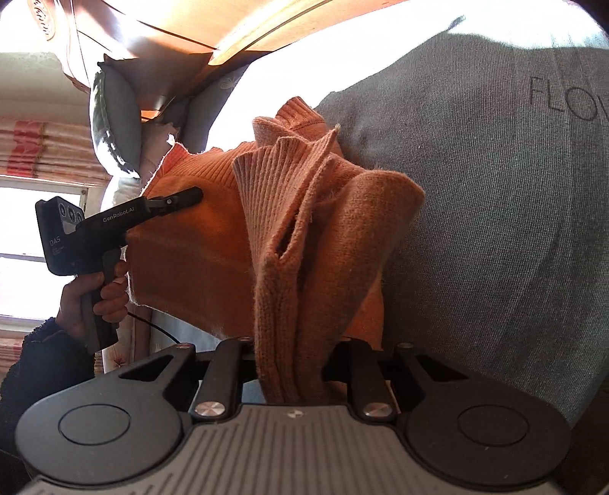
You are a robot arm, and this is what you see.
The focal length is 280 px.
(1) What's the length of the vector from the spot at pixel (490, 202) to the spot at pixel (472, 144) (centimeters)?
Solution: Around 4.1 cm.
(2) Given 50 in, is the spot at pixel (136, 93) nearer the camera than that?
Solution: Yes
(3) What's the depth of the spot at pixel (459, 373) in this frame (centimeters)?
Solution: The spot at pixel (459, 373) sits about 6.9 cm away.
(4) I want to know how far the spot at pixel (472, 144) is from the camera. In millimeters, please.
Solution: 143 mm or so.
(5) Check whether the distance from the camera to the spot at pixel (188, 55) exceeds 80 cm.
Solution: No
